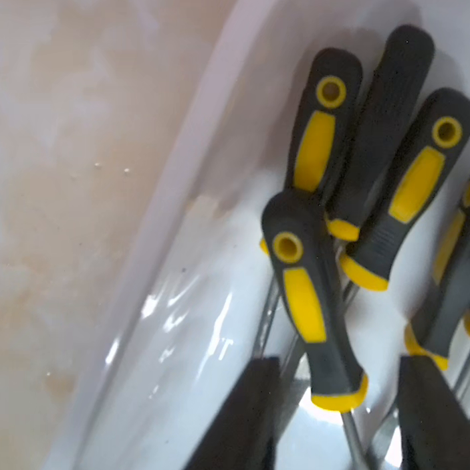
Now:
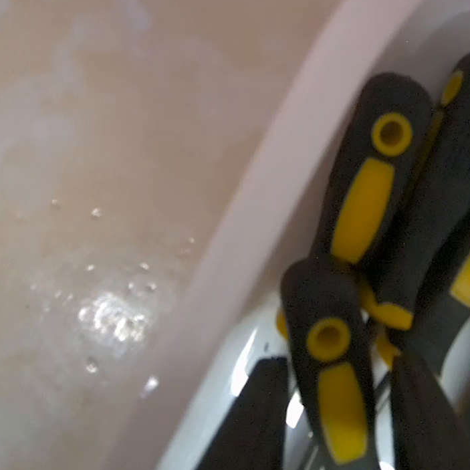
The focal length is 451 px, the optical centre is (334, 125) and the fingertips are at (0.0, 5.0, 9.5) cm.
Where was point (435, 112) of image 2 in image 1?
[366, 74]
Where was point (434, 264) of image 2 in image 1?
[377, 192]
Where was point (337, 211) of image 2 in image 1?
[295, 153]
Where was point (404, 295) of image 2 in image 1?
[351, 215]
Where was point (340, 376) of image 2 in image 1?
[299, 275]
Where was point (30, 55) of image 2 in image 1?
[74, 56]
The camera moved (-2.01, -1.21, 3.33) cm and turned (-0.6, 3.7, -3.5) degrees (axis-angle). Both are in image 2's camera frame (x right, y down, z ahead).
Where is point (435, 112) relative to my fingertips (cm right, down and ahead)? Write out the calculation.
In image 1: (366, 74)
Lens distortion: small
With the camera's turn undone = (366, 74) rotated by (0.6, -3.7, 3.5) degrees = (340, 71)
Parallax in x = 340 - 435 = -95 px
Pixels from centre = 340 - 334 = 6 px
Depth = (focal length · move right - pixels from centre · move ahead) / parallax = (451 · (-2.01) - 6 · 3.33) / (-95) = (-906.51 - 19.98) / (-95) = -926.49 / (-95) = 9.8 cm
Right of the camera = (x - centre x) · depth / focal length = (435 - 334) · 9.8 / 451 = 2.2 cm
Down from the camera = (y - centre y) · depth / focal length = (112 - 125) · 9.8 / 451 = -0.3 cm
Offset = (right, down, depth) - fingertips = (2.2, -0.3, 9.8) - (0.0, 5.0, 9.5) = (2.2, -5.3, 0.3) cm
Between the fingers? no
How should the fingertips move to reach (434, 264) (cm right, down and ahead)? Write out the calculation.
In image 1: (377, 192)
Lens distortion: small
With the camera's turn undone = (377, 192) rotated by (0.6, -3.7, 3.5) degrees = (344, 189)
Parallax in x = 344 - 434 = -90 px
Pixels from centre = 344 - 334 = 10 px
Depth = (focal length · move right - pixels from centre · move ahead) / parallax = (451 · (-2.01) - 10 · 3.33) / (-90) = (-906.51 - 33.3) / (-90) = -939.81 / (-90) = 10.4 cm
Right of the camera ≈ 2.3 cm
Down from the camera ≈ 3.0 cm
Offset = (right, down, depth) - fingertips = (2.3, 3.0, 10.4) - (0.0, 5.0, 9.5) = (2.3, -2.0, 0.9) cm
Between the fingers? no
